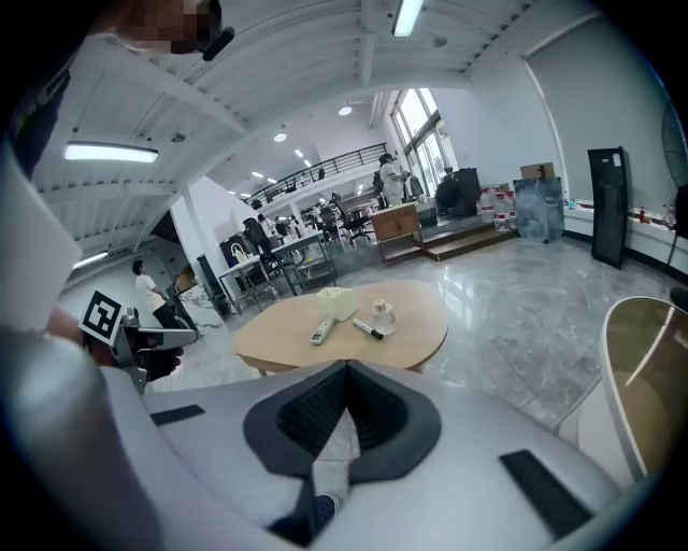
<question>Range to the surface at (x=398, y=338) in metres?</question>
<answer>0.43 m.</answer>
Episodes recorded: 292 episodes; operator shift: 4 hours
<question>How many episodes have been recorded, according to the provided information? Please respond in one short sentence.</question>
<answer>A total of 292 episodes have been recorded.</answer>
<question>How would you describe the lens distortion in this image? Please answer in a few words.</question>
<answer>Strong fisheye distortion with dark corners.</answer>
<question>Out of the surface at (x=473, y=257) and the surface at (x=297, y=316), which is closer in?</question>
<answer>The surface at (x=297, y=316).</answer>
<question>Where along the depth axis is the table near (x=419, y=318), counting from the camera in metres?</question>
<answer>0.47 m.</answer>
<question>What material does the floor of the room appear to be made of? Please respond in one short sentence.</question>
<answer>The floor appears to be made of polished grey marble or stone-like tiles.</answer>
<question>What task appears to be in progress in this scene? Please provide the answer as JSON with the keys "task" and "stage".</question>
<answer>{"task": "handling small items on a tabletop with a gripper", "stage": "no tabletop item is held yet"}</answer>
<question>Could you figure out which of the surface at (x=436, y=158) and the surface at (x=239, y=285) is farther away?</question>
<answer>The surface at (x=436, y=158).</answer>
